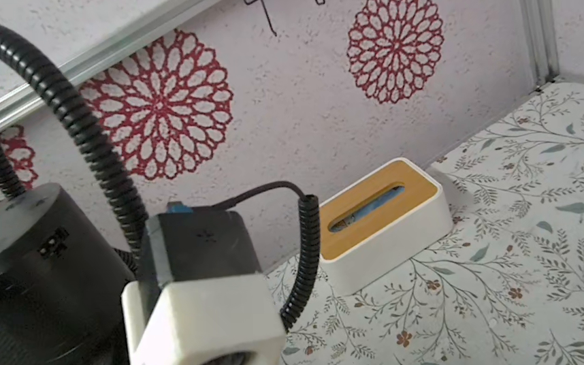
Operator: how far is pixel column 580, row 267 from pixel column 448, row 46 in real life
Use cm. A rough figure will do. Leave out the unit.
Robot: 41
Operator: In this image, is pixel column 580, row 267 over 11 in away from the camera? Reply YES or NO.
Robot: YES.
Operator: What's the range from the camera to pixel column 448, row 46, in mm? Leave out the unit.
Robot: 754
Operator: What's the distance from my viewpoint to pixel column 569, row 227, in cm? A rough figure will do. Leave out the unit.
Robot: 52
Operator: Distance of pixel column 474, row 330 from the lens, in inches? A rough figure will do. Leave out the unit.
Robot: 19
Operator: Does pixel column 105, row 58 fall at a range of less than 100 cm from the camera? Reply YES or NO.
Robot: YES.
